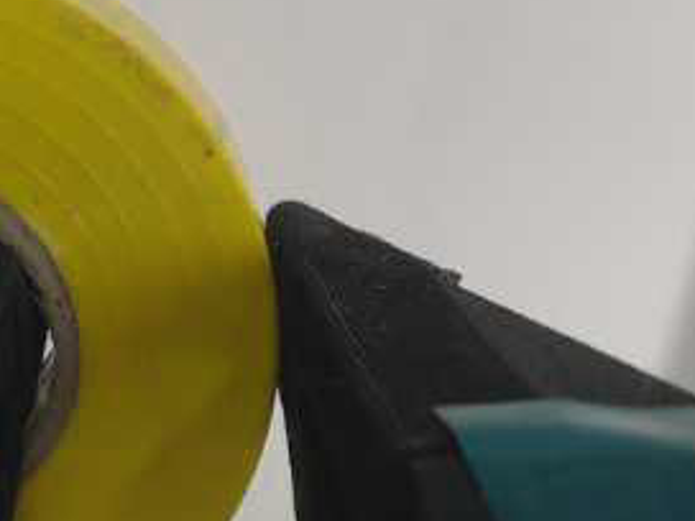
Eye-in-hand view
> In this picture, how far from the camera is the spot at pixel (29,70)?
1) 29 cm 2) 12 cm 3) 19 cm 4) 43 cm
2) 12 cm
> Measure the spot at pixel (540,70) to the yellow tape located at (39,123), straight line.
1) 6 cm 2) 11 cm
2) 11 cm
> Between the yellow tape located at (39,123) and the spot at pixel (402,39), what's closest to the camera?
1) the yellow tape located at (39,123) 2) the spot at pixel (402,39)
1) the yellow tape located at (39,123)
> From the spot at pixel (402,39), how far is the spot at pixel (80,491)?
1) 10 cm 2) 7 cm
1) 10 cm
> Length of the straight line joining the spot at pixel (489,62) and the spot at pixel (47,509)?
1) 11 cm 2) 6 cm 3) 20 cm 4) 3 cm
1) 11 cm
> Which one is closer up, the spot at pixel (80,491) or the spot at pixel (540,70)?
1) the spot at pixel (540,70) 2) the spot at pixel (80,491)
2) the spot at pixel (80,491)
> camera to the spot at pixel (663,453) distance pls
1) 16 cm 2) 9 cm
2) 9 cm
